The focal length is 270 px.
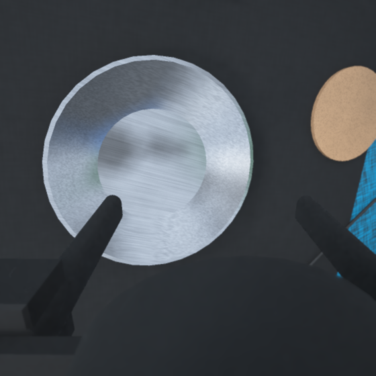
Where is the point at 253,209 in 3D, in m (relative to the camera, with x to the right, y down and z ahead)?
(0.070, 0.022, 0.290)

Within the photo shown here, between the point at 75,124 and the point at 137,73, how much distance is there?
0.059 metres

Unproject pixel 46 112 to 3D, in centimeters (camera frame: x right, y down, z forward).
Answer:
(-10.7, -5.7, 20.6)

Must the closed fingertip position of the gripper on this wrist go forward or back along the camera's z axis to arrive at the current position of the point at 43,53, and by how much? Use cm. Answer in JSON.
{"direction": "forward", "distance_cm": 4.1}

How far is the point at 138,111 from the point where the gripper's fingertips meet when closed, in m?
0.113

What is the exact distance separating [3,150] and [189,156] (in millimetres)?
146

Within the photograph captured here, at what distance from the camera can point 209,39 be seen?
229 millimetres

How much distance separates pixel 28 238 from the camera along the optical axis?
227mm

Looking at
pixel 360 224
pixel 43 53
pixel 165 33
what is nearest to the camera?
pixel 43 53

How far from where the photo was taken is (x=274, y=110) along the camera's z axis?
0.873 ft

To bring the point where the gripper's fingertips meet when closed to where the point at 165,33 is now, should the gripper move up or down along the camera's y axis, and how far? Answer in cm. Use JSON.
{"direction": "up", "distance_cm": 13.4}

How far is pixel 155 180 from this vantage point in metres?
0.243

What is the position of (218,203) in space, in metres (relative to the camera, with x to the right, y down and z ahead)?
(0.029, 0.015, 0.257)

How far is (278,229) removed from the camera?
1.012 feet

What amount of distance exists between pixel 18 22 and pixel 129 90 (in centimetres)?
8.4

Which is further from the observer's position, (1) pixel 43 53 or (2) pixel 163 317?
(1) pixel 43 53

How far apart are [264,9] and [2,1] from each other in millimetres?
200

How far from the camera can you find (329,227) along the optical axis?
0.119 meters

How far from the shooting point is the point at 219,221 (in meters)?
0.256

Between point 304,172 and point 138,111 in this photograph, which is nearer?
point 138,111

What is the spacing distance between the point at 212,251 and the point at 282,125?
0.484ft

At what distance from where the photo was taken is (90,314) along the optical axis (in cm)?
26.4

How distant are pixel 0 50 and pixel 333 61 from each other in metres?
0.287

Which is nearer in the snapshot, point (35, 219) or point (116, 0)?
point (116, 0)

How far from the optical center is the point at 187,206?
0.850 ft

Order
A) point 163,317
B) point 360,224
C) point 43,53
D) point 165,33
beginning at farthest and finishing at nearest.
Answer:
point 360,224 > point 165,33 > point 43,53 > point 163,317

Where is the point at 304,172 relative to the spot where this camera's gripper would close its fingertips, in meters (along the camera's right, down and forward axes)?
(0.115, -0.029, 0.143)
